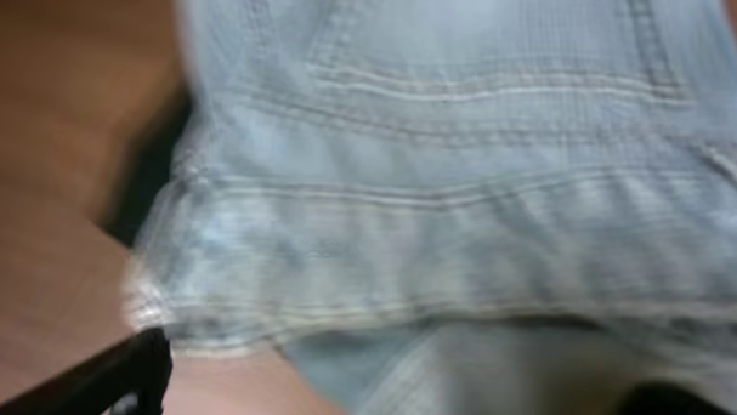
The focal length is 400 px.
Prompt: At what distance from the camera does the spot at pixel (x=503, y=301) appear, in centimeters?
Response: Roughly 22.8 cm from the viewpoint.

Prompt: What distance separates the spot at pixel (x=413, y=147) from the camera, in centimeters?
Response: Depth: 24.3 cm.

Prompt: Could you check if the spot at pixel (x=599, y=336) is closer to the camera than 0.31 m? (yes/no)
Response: yes

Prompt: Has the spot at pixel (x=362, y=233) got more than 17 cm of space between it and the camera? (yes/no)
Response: yes

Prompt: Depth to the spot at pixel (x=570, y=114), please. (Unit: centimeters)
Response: It's roughly 24.0 cm from the lens.

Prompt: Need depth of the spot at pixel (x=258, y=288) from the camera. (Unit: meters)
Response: It's about 0.238 m away.

